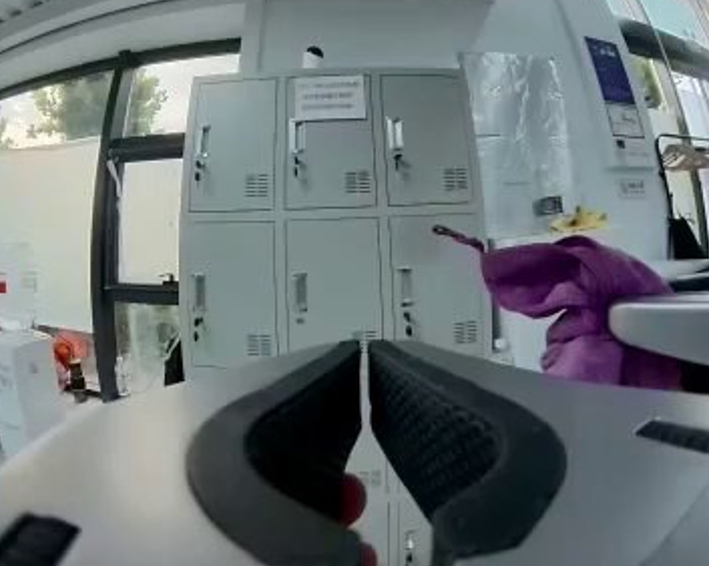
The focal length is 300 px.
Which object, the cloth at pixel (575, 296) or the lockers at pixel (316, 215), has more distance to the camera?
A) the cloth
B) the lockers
B)
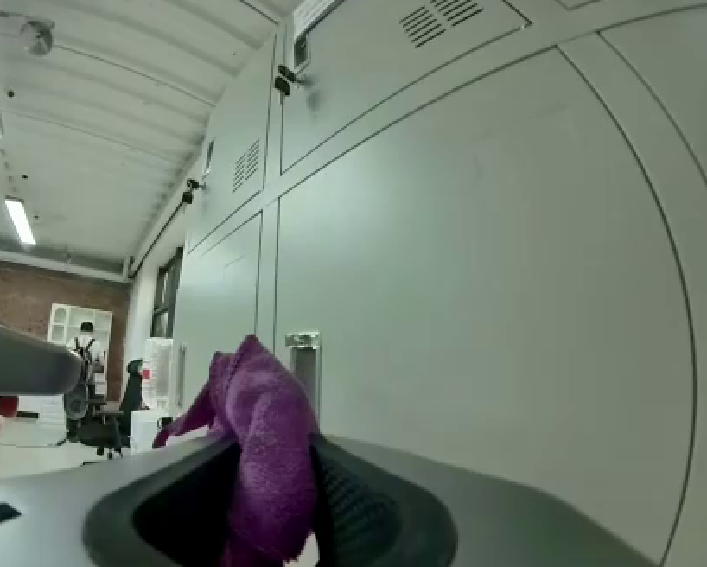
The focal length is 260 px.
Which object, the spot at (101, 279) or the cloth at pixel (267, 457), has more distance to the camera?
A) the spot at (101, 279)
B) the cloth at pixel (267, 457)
A)
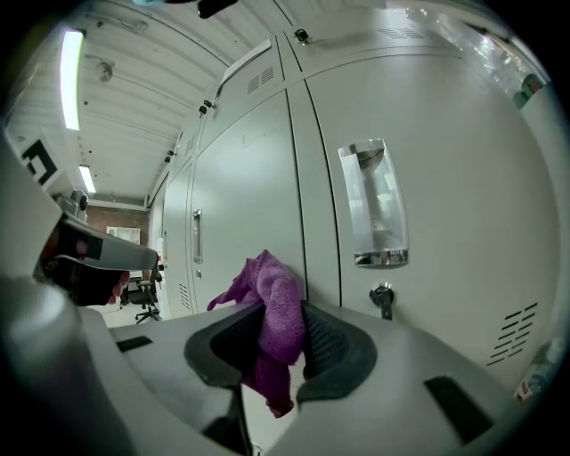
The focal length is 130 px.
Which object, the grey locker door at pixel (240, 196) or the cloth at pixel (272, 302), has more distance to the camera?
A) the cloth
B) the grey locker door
B)
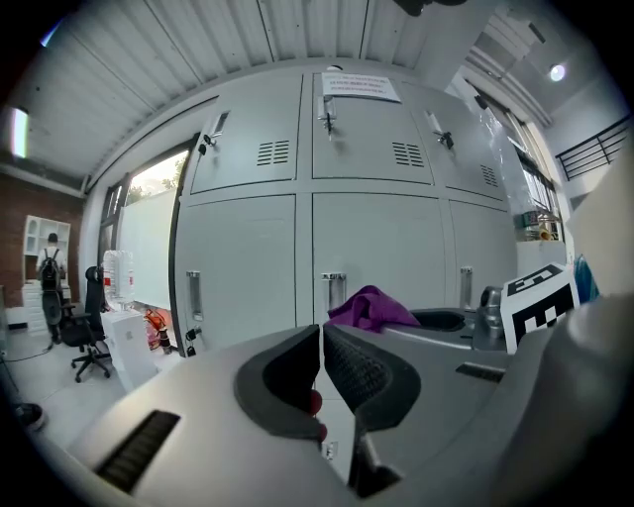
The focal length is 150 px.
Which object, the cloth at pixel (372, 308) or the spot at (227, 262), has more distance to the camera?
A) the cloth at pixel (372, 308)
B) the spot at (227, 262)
B)
